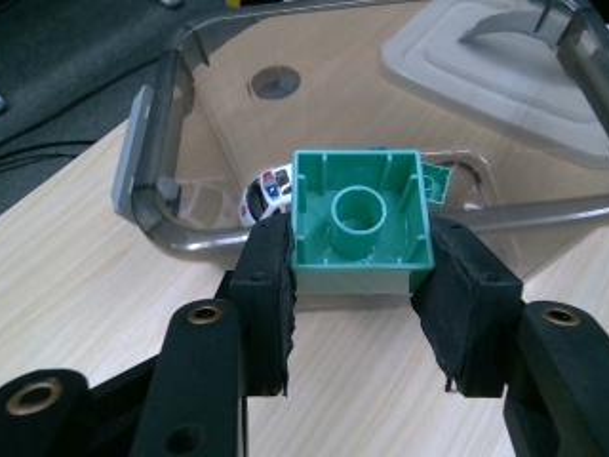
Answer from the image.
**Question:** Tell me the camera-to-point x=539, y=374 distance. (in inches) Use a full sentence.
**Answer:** From the lens, point x=539, y=374 is about 2.4 inches away.

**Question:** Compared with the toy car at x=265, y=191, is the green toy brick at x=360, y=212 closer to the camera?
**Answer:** yes

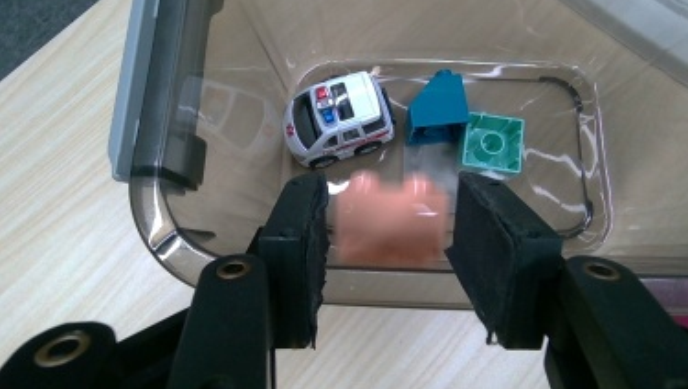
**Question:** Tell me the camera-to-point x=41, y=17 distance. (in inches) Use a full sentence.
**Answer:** From the lens, point x=41, y=17 is about 41.0 inches away.

